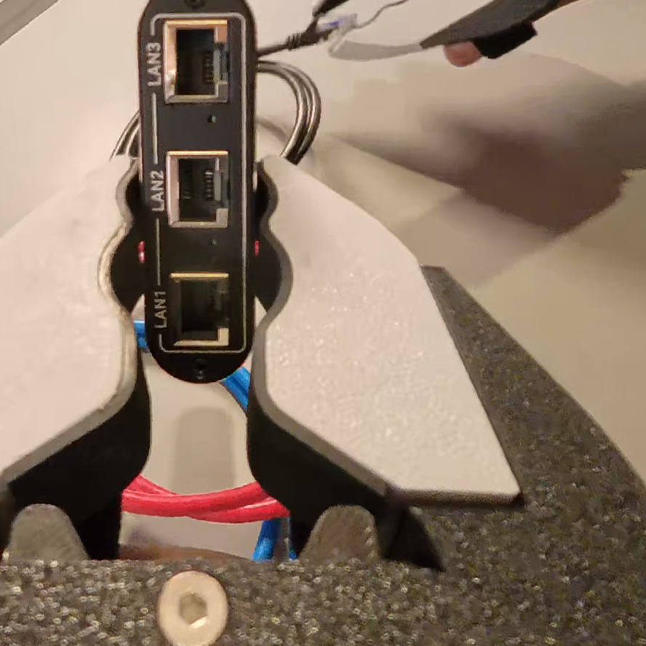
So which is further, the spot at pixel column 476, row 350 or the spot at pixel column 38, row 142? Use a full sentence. For the spot at pixel column 476, row 350 versus the spot at pixel column 38, row 142, the deeper object is the spot at pixel column 38, row 142.
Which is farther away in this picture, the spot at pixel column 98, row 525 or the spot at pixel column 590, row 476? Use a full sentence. Of the spot at pixel column 98, row 525 and the spot at pixel column 590, row 476, the more distant from the viewpoint is the spot at pixel column 98, row 525.
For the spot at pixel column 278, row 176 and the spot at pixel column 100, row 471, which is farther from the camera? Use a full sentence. Comparing how far the spot at pixel column 278, row 176 and the spot at pixel column 100, row 471 are from the camera, the farther is the spot at pixel column 278, row 176.
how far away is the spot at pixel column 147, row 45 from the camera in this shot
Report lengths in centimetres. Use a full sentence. From the lens, the spot at pixel column 147, row 45 is about 9.4 cm away.
